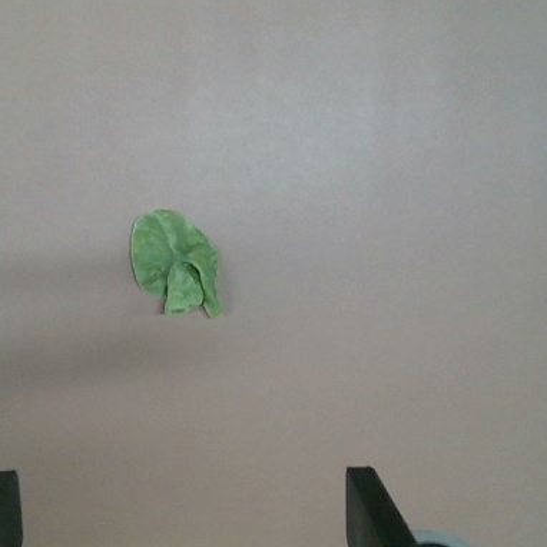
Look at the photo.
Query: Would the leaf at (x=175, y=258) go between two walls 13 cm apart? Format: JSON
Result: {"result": true}
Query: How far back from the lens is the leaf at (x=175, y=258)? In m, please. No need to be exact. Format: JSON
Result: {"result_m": 0.59}
